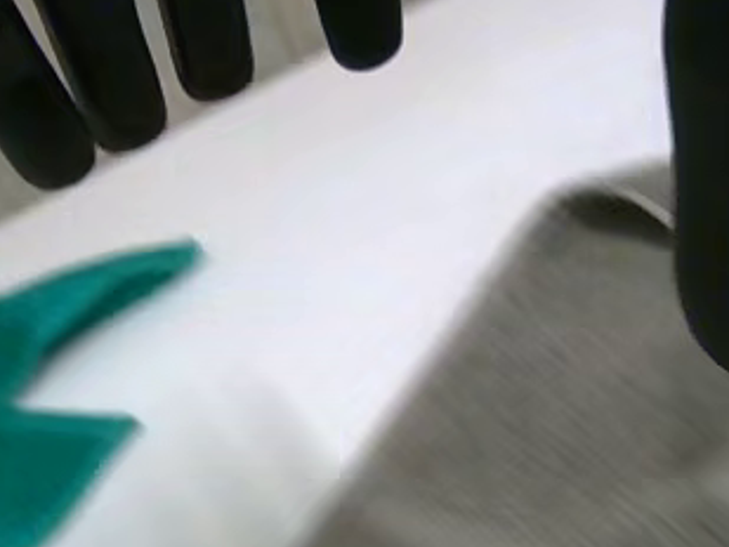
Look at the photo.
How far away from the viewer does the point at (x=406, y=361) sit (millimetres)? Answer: 372
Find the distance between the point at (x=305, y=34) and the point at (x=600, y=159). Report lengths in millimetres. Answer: 329
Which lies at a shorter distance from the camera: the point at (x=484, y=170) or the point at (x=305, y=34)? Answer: point at (x=484, y=170)
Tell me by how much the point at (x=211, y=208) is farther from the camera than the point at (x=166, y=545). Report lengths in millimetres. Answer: 184
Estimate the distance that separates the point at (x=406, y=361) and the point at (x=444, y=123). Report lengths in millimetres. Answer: 185
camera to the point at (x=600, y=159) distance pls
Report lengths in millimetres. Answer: 453
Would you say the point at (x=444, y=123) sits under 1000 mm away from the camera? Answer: yes
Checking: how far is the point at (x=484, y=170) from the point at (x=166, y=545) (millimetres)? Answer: 243
